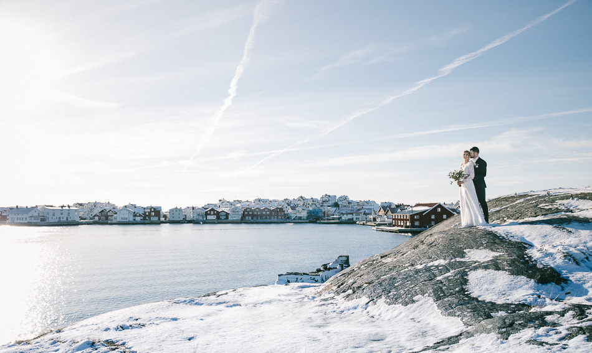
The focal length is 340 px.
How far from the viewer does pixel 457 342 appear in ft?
20.8

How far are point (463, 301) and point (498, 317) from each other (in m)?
1.21

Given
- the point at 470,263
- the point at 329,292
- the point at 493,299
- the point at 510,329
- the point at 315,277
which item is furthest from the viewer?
the point at 315,277

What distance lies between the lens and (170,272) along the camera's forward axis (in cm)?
4028

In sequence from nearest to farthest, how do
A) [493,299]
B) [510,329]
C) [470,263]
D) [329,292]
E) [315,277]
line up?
[510,329], [493,299], [470,263], [329,292], [315,277]

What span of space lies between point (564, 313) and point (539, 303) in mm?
675

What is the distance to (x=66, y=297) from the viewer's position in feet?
98.5

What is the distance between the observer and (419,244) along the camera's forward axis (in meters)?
13.3

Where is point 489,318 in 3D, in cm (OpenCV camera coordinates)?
(394, 289, 698)

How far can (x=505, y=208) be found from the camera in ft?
49.3

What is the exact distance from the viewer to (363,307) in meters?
9.68

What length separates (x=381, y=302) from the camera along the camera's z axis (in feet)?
31.2

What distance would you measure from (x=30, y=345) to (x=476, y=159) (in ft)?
48.7

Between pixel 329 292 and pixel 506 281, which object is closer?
pixel 506 281

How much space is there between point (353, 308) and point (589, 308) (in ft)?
17.5

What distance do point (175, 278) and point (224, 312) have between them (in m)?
28.5

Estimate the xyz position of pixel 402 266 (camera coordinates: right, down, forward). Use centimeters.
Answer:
(353, 296, 1132)

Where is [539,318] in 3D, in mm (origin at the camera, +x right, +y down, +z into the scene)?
(4567, 2666, 6434)

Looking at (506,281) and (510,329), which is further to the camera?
(506,281)

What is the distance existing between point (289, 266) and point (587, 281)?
3760cm

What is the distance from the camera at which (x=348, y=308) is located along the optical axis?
9.98 m

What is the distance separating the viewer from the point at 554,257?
8.84 metres

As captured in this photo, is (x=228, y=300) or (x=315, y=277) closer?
(x=228, y=300)
